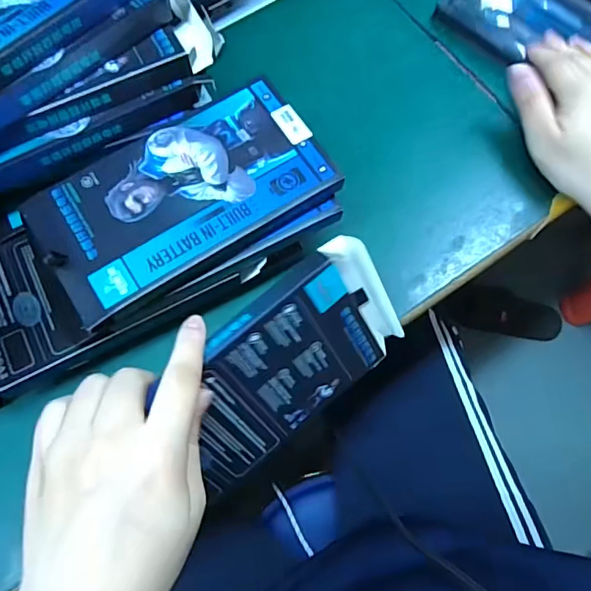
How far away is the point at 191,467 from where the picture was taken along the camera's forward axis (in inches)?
9.84

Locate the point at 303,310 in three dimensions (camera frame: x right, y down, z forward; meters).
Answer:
(0.005, 0.009, 0.284)

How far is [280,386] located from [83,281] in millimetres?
131

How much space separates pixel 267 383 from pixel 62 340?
13.2 cm

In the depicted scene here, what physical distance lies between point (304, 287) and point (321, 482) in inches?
16.90

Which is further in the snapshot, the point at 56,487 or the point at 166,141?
the point at 166,141

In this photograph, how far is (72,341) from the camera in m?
0.31

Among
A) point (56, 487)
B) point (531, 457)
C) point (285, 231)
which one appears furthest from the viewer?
point (531, 457)

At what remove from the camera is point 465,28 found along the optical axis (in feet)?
1.42

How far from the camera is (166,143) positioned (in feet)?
1.05

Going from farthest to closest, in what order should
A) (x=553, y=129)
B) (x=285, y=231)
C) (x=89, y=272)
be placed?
1. (x=553, y=129)
2. (x=285, y=231)
3. (x=89, y=272)

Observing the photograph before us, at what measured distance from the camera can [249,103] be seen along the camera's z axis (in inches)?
13.00

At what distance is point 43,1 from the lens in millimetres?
290

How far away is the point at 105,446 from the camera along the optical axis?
23.0 centimetres

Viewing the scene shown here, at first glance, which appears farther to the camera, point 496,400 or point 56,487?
point 496,400

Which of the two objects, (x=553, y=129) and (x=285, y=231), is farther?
(x=553, y=129)

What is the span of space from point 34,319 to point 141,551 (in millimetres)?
170

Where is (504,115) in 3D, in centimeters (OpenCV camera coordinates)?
(17.0, -14.7, 40.7)

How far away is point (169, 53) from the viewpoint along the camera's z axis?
320mm

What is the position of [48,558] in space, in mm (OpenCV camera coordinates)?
(-108, 115, 219)

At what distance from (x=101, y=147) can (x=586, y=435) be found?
74.6 centimetres

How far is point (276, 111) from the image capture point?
0.33 meters

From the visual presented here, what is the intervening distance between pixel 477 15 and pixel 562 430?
0.60 metres
